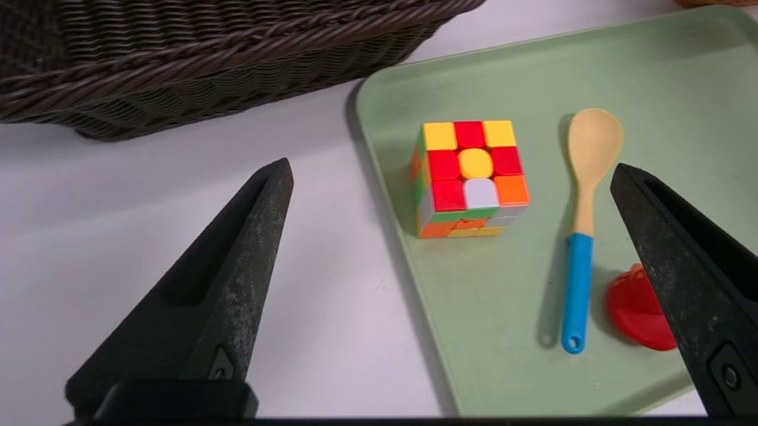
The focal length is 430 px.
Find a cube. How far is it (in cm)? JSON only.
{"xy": [469, 187], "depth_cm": 23.8}
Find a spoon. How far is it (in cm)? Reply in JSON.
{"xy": [594, 141], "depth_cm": 32.1}
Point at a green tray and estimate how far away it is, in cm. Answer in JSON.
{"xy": [734, 136], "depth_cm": 35.4}
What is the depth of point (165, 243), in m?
0.261
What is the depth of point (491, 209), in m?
0.239
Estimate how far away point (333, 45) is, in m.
0.226
